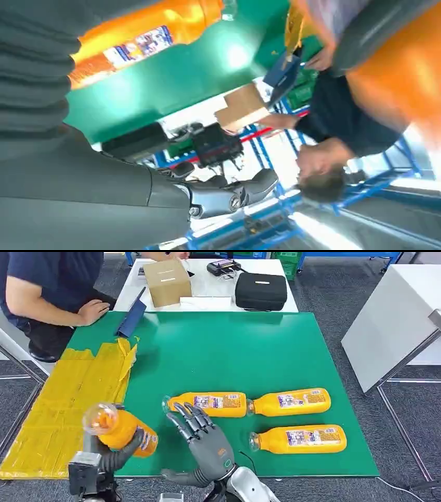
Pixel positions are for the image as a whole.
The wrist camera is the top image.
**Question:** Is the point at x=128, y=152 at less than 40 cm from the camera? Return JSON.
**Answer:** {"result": false}

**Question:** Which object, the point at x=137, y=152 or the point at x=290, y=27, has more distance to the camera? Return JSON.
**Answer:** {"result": "point at x=137, y=152"}

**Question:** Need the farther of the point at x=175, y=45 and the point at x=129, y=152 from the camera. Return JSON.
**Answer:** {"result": "point at x=129, y=152"}

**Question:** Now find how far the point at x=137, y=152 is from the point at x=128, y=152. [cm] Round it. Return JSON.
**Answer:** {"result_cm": 3}

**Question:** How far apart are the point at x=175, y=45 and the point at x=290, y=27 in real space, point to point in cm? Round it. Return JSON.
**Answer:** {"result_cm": 30}

